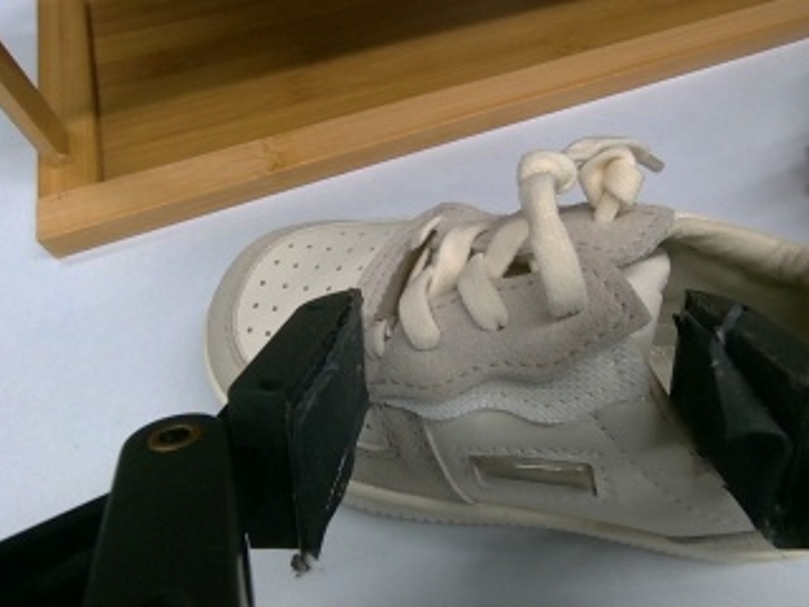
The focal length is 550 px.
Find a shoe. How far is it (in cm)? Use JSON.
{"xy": [522, 436], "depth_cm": 9.7}
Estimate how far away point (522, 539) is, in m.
0.14
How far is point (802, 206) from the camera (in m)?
0.20
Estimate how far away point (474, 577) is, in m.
0.13
